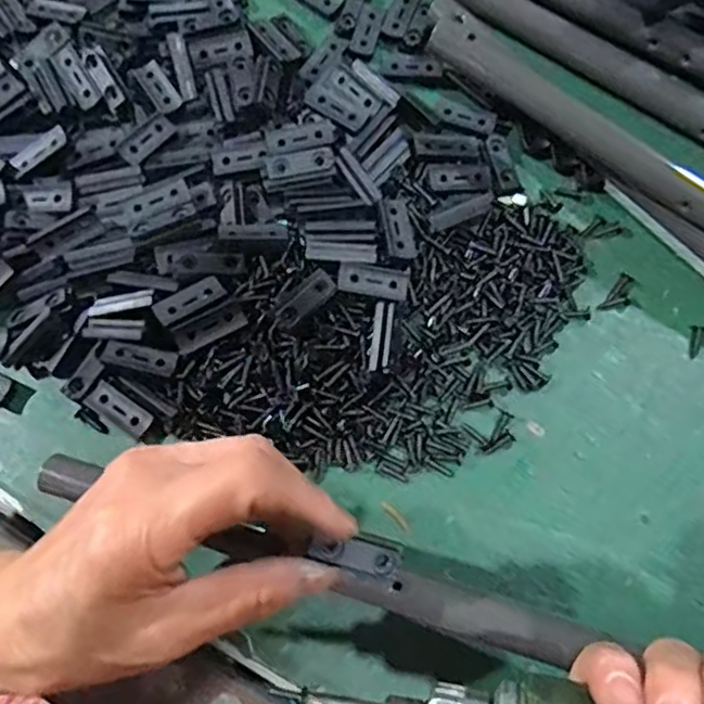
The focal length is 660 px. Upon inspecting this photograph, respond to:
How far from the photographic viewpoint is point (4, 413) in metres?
0.330

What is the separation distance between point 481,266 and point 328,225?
0.267 feet

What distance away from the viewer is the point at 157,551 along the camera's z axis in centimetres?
19.7

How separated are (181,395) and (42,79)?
0.655 feet

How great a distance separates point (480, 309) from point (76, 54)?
265 millimetres

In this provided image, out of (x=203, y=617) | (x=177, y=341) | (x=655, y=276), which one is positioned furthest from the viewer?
(x=655, y=276)

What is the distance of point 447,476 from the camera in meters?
0.313

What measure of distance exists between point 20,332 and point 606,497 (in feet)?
0.982

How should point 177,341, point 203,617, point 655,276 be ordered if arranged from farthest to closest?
point 655,276, point 177,341, point 203,617

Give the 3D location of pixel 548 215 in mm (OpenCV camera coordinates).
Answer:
(105, -73, 356)

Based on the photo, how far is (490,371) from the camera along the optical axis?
32.9 cm

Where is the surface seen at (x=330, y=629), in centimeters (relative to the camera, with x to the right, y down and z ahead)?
(-0.9, 12.2, 29.0)

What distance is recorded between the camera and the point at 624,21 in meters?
0.374

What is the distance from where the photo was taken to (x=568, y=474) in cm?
31.5

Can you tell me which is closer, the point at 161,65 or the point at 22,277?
the point at 22,277

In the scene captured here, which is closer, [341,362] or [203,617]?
[203,617]

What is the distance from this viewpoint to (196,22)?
0.371 metres

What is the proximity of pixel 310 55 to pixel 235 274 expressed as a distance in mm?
147

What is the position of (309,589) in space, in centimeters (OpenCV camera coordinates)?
(-1.4, 8.1, 22.5)

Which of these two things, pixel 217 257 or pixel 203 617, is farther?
pixel 217 257

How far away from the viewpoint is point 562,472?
315 millimetres

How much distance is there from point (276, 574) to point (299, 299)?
14.3cm

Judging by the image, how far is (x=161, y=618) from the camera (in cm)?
20.9
